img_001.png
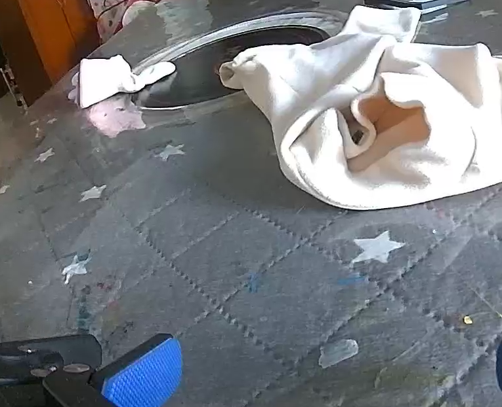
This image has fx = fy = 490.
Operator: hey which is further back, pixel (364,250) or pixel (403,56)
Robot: Pixel (403,56).
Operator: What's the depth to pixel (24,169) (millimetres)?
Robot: 464 millimeters.
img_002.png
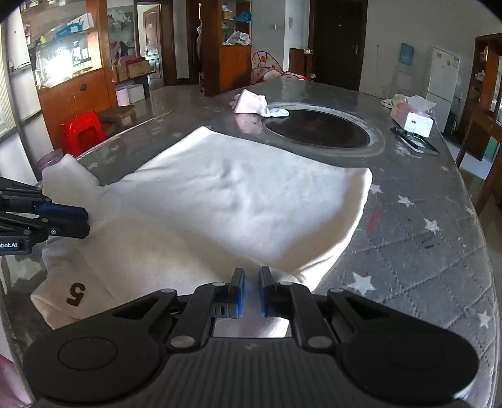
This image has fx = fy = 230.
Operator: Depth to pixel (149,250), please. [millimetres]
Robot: 187 millimeters.
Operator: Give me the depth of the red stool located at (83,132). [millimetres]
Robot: 1338 millimeters.
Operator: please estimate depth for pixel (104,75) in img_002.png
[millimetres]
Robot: 1501 millimeters.
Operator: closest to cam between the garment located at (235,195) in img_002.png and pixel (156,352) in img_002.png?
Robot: Pixel (156,352) in img_002.png.
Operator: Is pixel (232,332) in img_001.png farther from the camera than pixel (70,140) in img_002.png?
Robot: No.
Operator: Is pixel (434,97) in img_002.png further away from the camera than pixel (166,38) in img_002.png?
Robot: No.
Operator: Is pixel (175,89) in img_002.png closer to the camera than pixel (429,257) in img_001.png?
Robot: No.
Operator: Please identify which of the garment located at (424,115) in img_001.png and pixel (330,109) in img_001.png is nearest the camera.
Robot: The garment located at (424,115) in img_001.png.
